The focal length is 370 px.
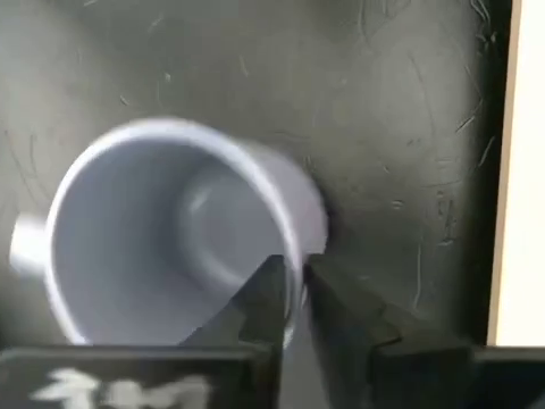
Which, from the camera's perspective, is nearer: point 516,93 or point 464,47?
point 516,93

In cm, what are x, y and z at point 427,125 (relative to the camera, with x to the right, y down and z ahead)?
(6.8, -3.5, 16.5)

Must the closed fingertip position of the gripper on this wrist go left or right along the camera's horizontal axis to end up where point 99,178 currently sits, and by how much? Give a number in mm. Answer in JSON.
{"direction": "left", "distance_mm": 64}

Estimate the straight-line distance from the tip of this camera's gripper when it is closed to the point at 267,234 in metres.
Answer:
0.06

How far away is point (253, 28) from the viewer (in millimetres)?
190

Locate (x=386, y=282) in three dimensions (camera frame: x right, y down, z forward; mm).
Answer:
(53, 36, 173)

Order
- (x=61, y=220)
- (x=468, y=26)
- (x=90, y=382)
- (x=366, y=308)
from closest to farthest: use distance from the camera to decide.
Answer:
1. (x=90, y=382)
2. (x=366, y=308)
3. (x=61, y=220)
4. (x=468, y=26)

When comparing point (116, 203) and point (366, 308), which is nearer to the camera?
point (366, 308)

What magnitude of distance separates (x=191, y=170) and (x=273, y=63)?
72 mm

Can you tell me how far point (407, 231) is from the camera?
0.17m

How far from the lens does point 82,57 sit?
0.23 m

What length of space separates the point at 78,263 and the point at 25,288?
162 mm

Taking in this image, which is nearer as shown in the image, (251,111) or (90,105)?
(251,111)

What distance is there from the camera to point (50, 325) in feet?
0.79

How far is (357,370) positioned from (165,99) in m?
0.18

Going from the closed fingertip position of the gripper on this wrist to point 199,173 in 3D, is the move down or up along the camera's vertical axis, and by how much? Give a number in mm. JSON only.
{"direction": "up", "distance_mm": 33}

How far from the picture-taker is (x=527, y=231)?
0.12 meters

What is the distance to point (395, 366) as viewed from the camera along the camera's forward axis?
0.05m

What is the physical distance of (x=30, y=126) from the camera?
0.793ft

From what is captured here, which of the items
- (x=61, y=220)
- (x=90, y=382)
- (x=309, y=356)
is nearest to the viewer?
(x=90, y=382)

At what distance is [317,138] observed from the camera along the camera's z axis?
18.1cm

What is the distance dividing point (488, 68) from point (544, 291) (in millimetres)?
92

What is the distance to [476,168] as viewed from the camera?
6.31 inches

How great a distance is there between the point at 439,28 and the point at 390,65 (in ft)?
0.08

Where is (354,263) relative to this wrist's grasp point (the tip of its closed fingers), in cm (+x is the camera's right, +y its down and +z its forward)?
(3.3, 0.9, 6.8)

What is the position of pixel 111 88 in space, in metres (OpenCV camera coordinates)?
(-0.097, -0.070, 0.219)

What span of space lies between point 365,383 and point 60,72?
0.26 meters
